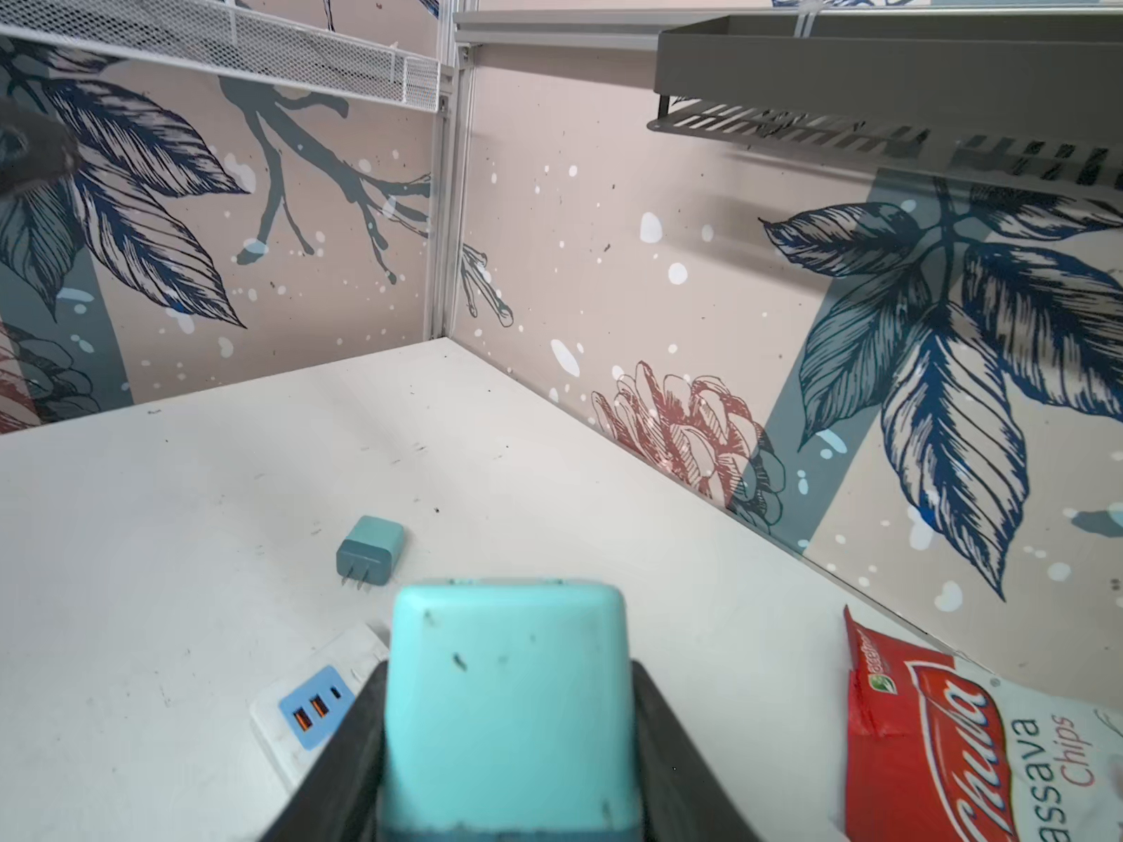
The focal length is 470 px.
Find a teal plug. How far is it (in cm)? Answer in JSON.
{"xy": [369, 551], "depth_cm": 37.5}
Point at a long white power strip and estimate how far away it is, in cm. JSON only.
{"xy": [290, 703], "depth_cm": 27.2}
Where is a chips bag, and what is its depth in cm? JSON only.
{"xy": [982, 758], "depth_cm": 30.3}
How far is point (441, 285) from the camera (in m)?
0.83
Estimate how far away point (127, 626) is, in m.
0.33
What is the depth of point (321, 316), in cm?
72.4
